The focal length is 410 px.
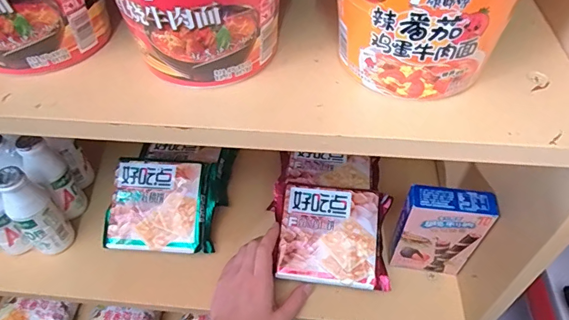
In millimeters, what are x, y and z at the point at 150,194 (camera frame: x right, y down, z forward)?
(-181, 47, 556)

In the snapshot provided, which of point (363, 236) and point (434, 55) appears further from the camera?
point (363, 236)

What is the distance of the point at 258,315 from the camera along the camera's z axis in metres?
0.470

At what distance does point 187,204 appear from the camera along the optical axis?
0.549 metres

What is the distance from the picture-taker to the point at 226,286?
1.637 feet

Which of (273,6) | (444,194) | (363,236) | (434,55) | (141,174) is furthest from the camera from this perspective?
(141,174)

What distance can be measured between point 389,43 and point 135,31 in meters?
0.169

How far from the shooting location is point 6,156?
0.527 metres

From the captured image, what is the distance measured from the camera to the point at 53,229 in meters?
0.539

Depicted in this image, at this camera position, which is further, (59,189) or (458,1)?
(59,189)

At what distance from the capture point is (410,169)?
640 mm

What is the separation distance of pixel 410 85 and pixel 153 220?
0.401 meters

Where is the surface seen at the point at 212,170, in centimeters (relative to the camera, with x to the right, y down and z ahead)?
(-10.1, 1.5, 57.2)

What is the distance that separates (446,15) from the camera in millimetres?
231

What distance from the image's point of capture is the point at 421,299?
0.525 m

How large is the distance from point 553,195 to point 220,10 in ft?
0.938

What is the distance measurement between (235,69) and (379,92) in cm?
10.4

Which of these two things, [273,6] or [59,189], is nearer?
[273,6]

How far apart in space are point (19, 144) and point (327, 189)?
1.279ft

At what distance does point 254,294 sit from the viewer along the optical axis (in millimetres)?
477

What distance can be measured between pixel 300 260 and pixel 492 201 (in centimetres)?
23.0

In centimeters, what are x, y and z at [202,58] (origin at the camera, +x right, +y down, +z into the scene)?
(-5.6, -6.9, 27.9)

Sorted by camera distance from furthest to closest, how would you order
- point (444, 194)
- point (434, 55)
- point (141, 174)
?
1. point (141, 174)
2. point (444, 194)
3. point (434, 55)
